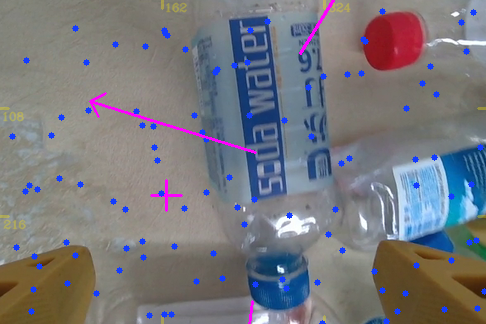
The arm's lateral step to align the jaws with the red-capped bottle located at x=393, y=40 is 8.7 cm to the right.
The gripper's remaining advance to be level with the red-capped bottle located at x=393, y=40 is 10.9 cm.
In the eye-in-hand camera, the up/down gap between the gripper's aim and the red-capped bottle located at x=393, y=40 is 4.4 cm up.
